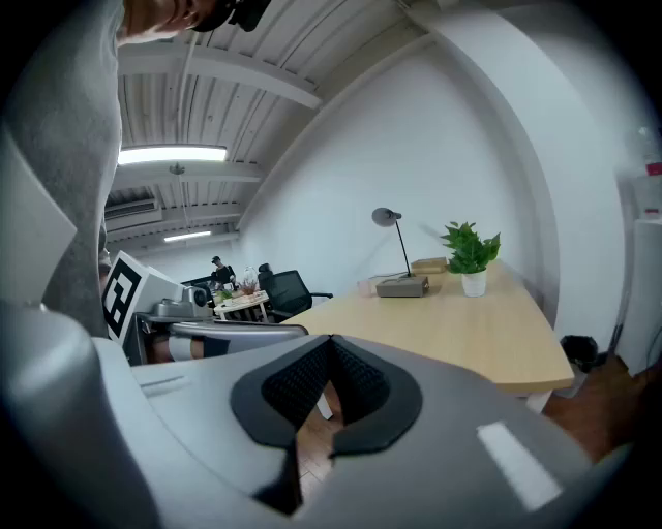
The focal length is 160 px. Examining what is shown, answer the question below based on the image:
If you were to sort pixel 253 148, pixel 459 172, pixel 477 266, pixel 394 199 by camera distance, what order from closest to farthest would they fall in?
pixel 477 266, pixel 459 172, pixel 394 199, pixel 253 148

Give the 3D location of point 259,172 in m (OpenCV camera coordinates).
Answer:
(-1.259, -1.528, 2.325)

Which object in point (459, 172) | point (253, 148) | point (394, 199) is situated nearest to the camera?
point (459, 172)

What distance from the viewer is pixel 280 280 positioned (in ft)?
5.21

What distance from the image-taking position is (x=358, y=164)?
1270 millimetres

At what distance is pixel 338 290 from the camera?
178.3 cm

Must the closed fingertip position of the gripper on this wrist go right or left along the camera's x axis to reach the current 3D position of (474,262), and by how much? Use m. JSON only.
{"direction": "right", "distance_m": 0.500}

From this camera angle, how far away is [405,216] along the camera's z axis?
110.7 centimetres

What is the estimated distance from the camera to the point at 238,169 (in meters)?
2.08

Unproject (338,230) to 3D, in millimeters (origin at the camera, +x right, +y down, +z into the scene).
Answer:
(64, -313, 1600)

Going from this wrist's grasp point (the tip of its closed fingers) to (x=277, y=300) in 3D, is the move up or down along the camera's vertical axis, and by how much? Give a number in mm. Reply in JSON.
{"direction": "down", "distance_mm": 332}

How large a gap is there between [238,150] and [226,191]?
126.2cm

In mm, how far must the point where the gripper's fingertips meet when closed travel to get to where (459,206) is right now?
1181

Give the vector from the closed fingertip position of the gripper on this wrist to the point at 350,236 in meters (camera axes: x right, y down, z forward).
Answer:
(0.179, -0.298, 1.408)

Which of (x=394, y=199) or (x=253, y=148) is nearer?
(x=394, y=199)

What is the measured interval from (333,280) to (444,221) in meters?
1.27

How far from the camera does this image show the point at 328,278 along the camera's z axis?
1.87 m

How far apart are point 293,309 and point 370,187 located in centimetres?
136.6

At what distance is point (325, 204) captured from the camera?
1.65m

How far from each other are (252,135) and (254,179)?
0.76 metres

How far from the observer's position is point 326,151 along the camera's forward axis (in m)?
1.47

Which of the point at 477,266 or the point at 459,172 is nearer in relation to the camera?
the point at 477,266

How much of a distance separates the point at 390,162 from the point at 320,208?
0.89m

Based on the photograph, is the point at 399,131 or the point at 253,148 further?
the point at 253,148

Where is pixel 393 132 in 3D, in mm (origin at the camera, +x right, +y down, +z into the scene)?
(480, -1013, 981)

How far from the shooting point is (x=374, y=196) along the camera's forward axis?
1.24 meters

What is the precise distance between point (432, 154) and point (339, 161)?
0.86 metres
